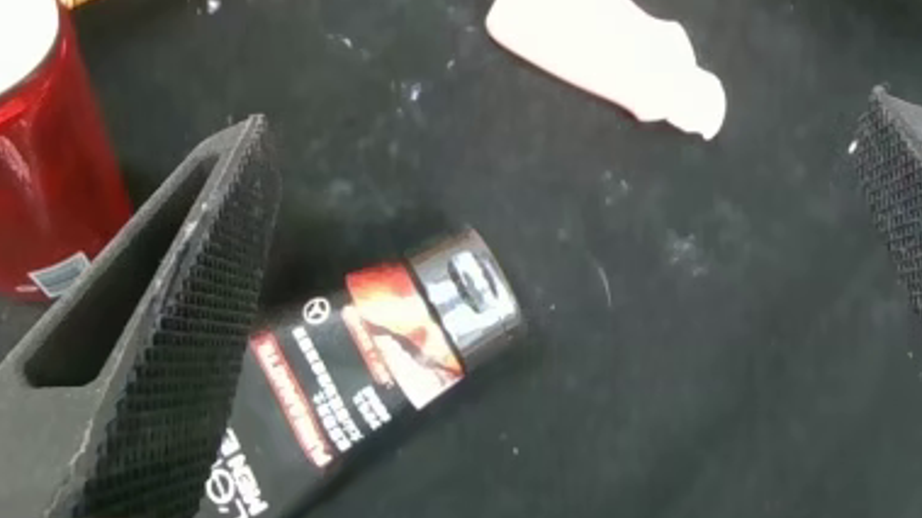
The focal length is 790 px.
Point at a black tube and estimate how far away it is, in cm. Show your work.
Pixel: (358, 353)
Edge pixels: (274, 311), (372, 435)
Apparent size = sqrt((372 - 274)**2 + (435 - 311)**2) = 158 px
Actual size ~ 5.3 cm
Distance = focal length * actual size / apparent size = 790 * 5.3 / 158 = 26.5 cm
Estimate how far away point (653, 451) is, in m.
0.31
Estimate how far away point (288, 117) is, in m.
0.32
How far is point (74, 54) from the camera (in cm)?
17.6
